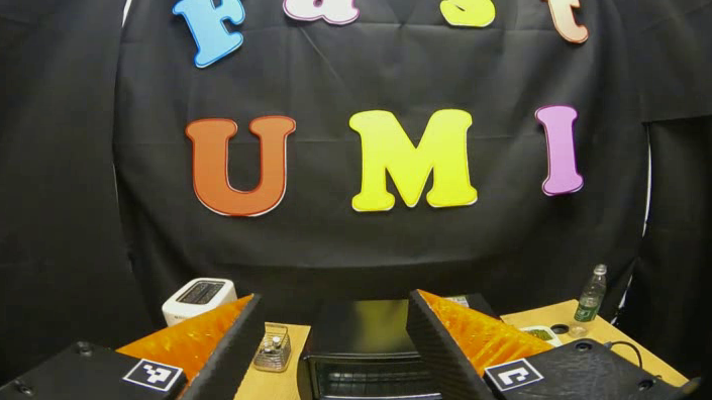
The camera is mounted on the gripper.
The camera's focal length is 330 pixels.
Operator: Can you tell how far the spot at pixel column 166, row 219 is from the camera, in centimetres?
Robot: ~77.2 cm
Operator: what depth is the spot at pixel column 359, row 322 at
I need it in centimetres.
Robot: ~49.9 cm
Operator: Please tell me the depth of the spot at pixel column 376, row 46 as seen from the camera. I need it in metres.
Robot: ~0.740 m
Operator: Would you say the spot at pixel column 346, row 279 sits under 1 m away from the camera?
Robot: yes
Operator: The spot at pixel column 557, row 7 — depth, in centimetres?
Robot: ~68.6 cm
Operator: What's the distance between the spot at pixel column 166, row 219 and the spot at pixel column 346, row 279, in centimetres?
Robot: ~51.6 cm
